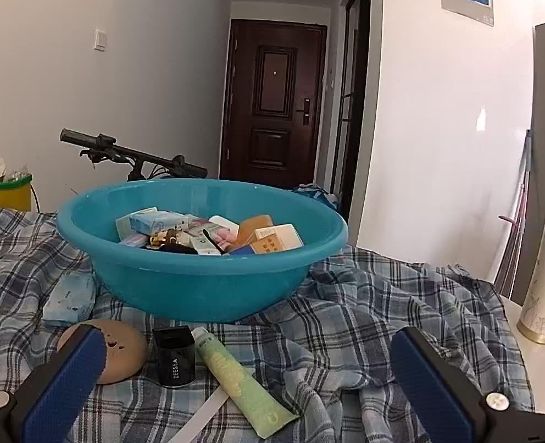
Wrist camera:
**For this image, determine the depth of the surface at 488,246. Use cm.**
165.0

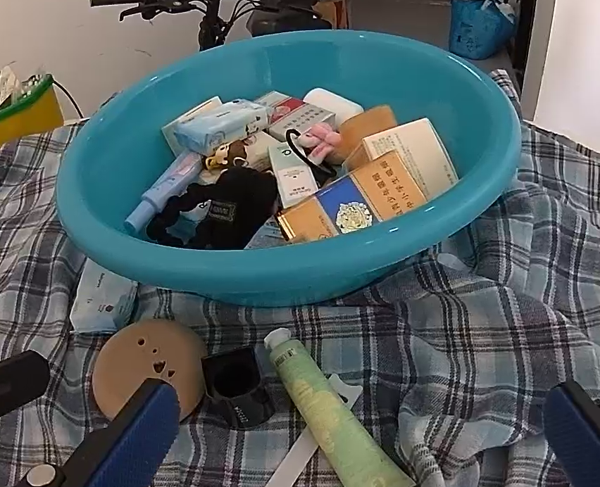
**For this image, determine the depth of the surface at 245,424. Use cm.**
23.3

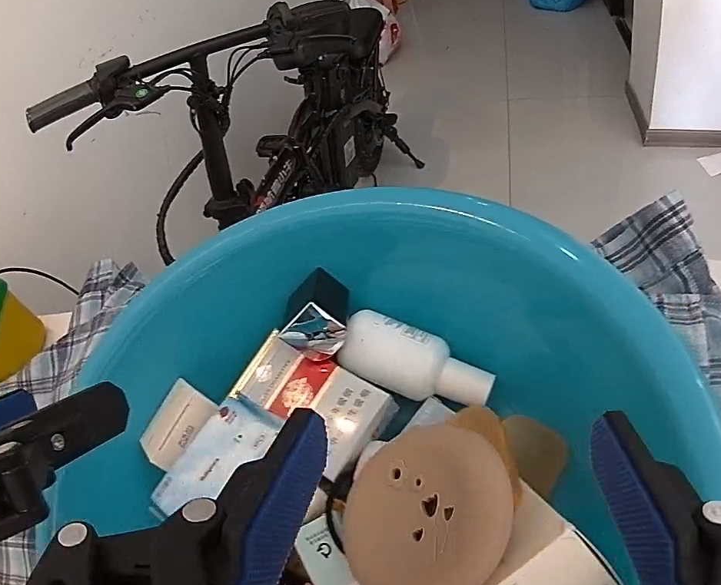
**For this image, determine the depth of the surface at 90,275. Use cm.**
46.3

